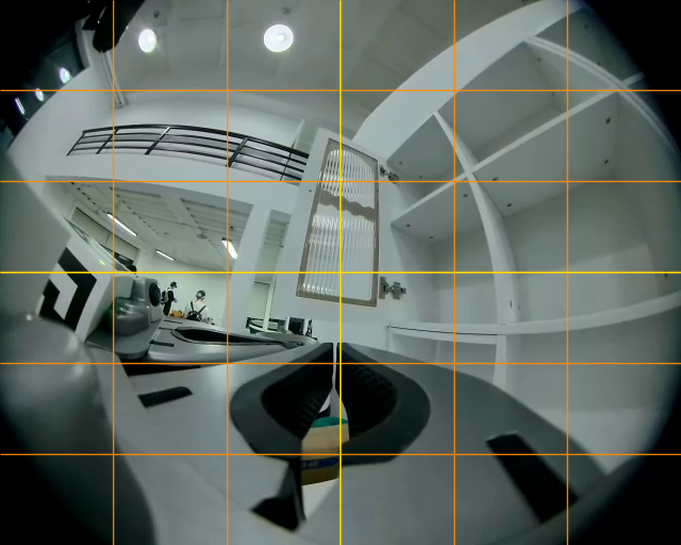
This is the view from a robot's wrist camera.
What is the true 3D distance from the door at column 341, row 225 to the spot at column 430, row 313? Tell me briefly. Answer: 420 mm
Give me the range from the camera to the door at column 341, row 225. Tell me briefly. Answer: The camera is 427 mm from the door at column 341, row 225.
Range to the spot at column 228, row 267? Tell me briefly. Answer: 3979 mm or so.
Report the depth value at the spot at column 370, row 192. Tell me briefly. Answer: Maybe 502 mm.
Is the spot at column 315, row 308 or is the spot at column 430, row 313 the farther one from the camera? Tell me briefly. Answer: The spot at column 430, row 313 is more distant.
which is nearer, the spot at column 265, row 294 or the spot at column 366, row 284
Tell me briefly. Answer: I'd say the spot at column 366, row 284.
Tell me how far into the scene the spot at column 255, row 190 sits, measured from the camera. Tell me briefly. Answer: The depth is 1718 mm.
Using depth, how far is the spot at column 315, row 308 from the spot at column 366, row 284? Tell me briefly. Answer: Roughly 148 mm in a straight line.
